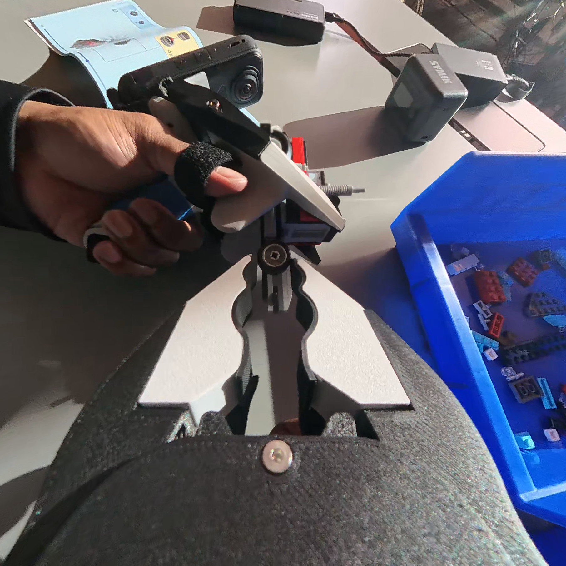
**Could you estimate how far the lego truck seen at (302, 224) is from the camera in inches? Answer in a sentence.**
Judging by eye, the lego truck seen at (302, 224) is 6.5 inches from the camera.

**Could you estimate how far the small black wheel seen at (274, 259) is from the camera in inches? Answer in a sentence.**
Judging by eye, the small black wheel seen at (274, 259) is 5.8 inches from the camera.

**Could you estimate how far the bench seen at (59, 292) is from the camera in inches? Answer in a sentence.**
Judging by eye, the bench seen at (59, 292) is 7.5 inches from the camera.

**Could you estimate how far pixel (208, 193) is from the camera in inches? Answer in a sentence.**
Judging by eye, pixel (208, 193) is 5.7 inches from the camera.

